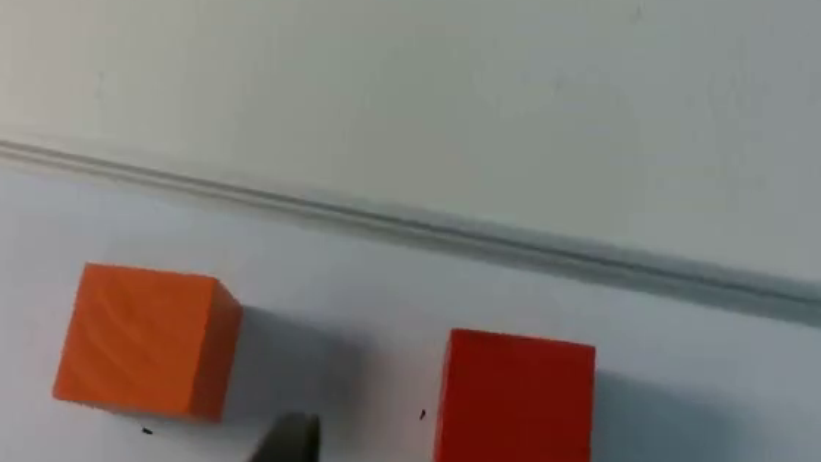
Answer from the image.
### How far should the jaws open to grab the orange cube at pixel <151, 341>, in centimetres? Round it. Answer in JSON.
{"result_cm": 6}

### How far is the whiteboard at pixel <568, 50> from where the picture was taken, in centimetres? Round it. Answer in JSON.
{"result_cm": 38}

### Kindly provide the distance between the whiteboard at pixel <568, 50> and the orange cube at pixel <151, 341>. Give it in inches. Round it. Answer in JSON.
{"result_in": 8}

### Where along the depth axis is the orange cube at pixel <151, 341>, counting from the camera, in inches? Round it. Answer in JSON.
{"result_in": 12}

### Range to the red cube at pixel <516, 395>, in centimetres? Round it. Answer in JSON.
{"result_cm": 29}

